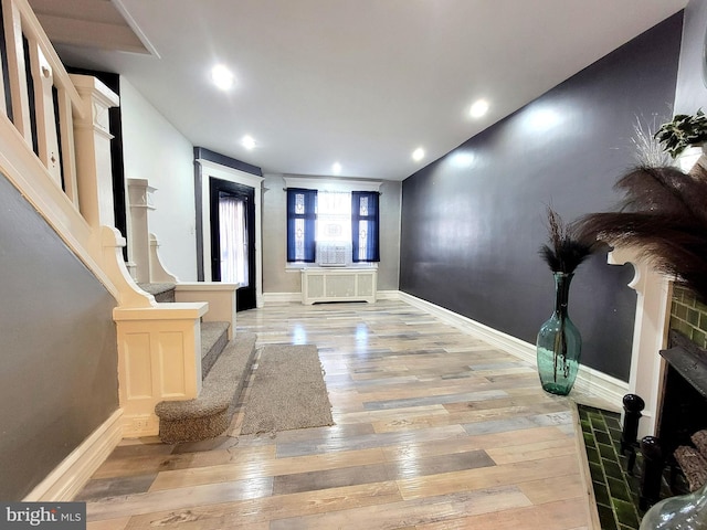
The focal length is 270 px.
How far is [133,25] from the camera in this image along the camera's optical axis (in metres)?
1.73

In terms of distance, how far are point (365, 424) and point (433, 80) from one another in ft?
8.83

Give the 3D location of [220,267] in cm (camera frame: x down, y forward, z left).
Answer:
(4, 432, 212)

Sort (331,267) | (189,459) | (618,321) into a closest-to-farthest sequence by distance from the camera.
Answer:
(189,459) < (618,321) < (331,267)

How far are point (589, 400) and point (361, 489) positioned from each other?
187 cm

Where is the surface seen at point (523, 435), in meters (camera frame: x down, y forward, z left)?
(1.03, 1.63, -1.02)

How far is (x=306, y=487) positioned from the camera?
124cm

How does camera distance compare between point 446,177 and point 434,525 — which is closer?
point 434,525

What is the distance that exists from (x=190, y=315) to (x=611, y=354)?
9.46 feet

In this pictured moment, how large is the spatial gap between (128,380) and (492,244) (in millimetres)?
3452

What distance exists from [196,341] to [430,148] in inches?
148

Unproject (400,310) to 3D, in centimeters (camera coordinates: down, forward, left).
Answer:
(83, 491, -85)

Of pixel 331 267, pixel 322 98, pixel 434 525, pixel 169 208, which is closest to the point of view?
pixel 434 525

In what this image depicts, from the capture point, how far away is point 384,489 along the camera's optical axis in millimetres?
1236

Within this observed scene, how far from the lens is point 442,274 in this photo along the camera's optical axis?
4.27 m

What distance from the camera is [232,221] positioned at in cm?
457

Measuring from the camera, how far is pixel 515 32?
69.2 inches

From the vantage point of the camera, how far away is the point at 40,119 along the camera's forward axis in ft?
4.06

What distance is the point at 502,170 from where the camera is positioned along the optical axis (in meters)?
3.03

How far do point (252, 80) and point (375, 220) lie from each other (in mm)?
3755

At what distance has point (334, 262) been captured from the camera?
18.3 ft

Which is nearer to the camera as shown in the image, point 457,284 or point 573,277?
point 573,277
